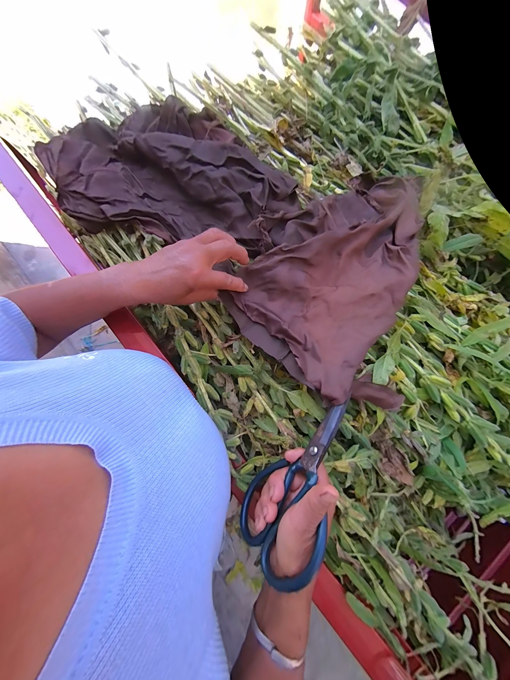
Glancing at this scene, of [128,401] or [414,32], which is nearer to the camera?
[128,401]

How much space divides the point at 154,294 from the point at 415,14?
2.914 ft

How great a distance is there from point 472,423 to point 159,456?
1.267ft

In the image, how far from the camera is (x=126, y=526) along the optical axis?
0.554 ft

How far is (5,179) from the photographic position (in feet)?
1.245

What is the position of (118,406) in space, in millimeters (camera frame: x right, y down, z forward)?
(-132, 64, 219)

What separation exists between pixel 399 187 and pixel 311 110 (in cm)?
29.4

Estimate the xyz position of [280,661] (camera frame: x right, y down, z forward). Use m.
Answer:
(0.022, 0.285, 0.200)

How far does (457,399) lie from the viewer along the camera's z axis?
11.85 inches

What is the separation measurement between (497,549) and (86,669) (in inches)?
33.88

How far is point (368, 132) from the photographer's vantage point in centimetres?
45.6

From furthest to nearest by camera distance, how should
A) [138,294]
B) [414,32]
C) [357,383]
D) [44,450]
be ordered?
[414,32], [357,383], [138,294], [44,450]

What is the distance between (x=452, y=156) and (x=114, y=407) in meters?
0.739

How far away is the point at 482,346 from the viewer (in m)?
0.334

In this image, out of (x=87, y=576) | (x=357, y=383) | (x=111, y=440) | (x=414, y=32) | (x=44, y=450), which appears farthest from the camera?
(x=414, y=32)

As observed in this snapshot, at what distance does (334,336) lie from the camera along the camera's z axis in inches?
11.69

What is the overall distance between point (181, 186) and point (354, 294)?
1.076 feet

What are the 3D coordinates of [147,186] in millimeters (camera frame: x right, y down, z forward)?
(-187, -267, 392)

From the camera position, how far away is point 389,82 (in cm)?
48.3

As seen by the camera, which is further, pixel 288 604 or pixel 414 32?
pixel 414 32

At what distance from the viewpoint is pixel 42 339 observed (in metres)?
0.322

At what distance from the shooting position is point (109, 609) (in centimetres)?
14.1

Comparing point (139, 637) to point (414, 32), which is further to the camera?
point (414, 32)
